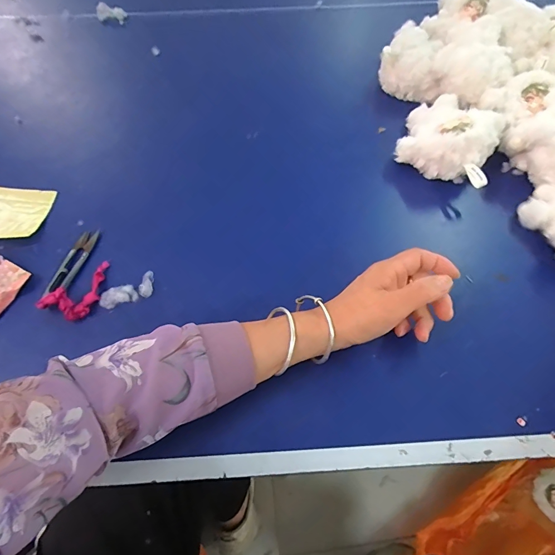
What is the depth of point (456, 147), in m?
0.444
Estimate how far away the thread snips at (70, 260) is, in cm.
43.5
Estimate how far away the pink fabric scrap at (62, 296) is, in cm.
40.3
